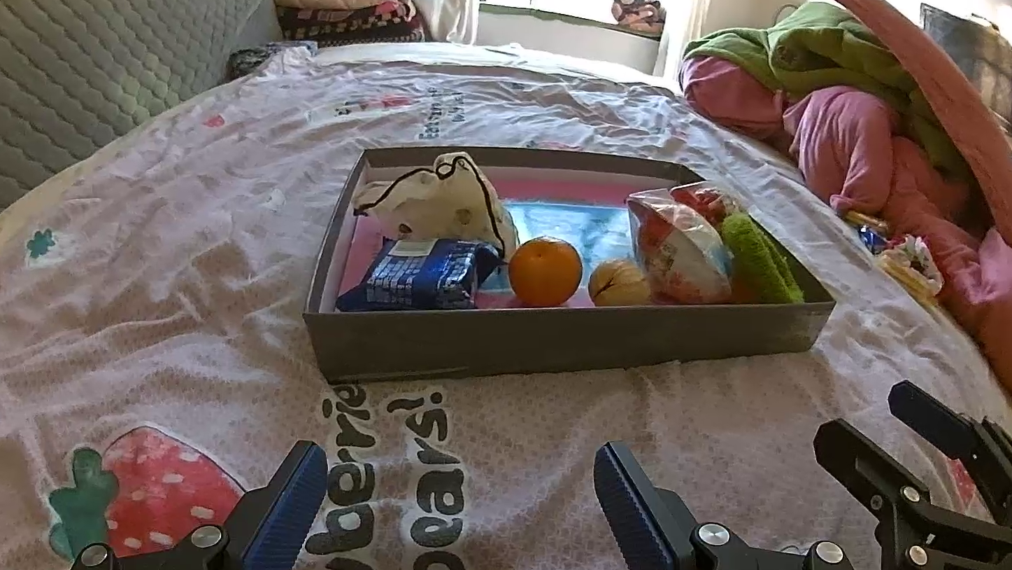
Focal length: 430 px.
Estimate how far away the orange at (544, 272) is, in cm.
22.1
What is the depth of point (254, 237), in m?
0.261
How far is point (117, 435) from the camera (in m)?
0.134
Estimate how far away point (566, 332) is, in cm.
18.2
